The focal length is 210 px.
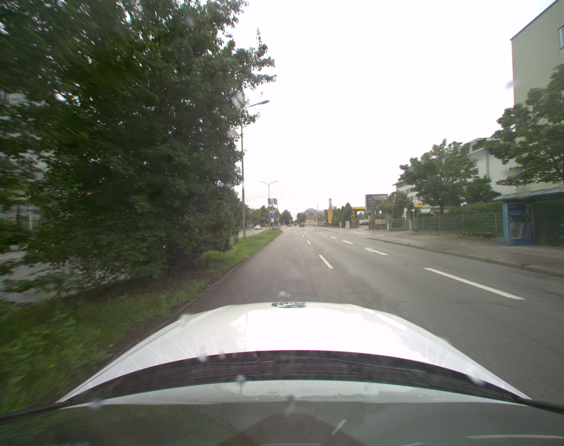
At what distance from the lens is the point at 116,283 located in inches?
171

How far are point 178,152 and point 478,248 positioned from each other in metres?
14.0

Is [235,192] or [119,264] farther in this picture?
[235,192]

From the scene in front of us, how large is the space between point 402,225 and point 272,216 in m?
21.6

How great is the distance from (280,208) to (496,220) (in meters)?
30.5

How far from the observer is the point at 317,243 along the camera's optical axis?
16.4 meters

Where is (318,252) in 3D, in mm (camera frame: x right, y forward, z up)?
(1733, 11274, -1620)

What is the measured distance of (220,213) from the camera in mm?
6384

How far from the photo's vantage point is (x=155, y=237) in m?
4.06

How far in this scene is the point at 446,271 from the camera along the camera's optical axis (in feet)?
21.6

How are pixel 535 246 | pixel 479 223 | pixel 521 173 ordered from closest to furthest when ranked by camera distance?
pixel 535 246 < pixel 521 173 < pixel 479 223

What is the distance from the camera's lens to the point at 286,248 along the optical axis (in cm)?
1325

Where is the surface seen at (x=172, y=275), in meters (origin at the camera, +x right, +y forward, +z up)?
(-2.71, 5.05, -1.26)

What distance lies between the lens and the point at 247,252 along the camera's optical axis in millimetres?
9960

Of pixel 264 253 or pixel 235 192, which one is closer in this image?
pixel 235 192

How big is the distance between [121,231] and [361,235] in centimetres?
2514

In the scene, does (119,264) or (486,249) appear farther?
(486,249)

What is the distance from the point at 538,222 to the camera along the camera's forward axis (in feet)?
35.6

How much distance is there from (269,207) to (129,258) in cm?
3662

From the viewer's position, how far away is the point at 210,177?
6126 millimetres

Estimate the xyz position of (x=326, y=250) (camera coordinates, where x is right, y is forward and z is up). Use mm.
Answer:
(2292, 11776, -1608)

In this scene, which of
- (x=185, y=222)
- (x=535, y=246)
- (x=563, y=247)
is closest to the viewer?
(x=185, y=222)

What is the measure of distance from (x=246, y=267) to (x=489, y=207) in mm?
16351
